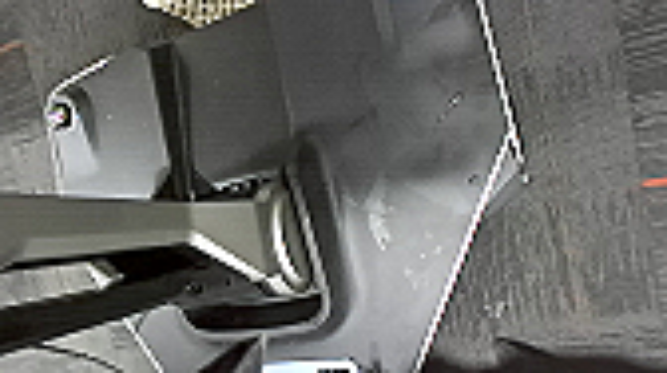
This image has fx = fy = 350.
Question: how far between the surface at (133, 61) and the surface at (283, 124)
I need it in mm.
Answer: approximately 248 millimeters

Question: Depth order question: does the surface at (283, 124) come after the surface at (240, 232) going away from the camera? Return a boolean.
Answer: true

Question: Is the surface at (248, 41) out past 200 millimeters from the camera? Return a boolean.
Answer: true

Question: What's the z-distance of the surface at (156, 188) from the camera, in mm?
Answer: approximately 456 millimeters

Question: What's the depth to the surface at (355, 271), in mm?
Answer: approximately 400 millimeters

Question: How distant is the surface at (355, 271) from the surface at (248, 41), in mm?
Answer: approximately 339 millimeters

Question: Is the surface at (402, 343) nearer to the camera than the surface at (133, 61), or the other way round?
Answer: the surface at (402, 343)

